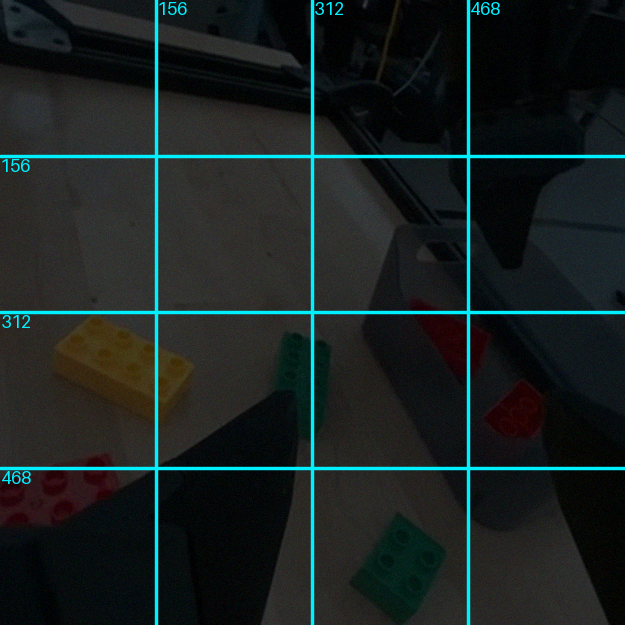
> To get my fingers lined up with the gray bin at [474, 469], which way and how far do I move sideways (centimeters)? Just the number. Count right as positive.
+5.1
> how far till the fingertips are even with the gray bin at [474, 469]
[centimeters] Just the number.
17.1
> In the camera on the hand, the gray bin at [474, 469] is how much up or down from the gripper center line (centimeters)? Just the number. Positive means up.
-13.7
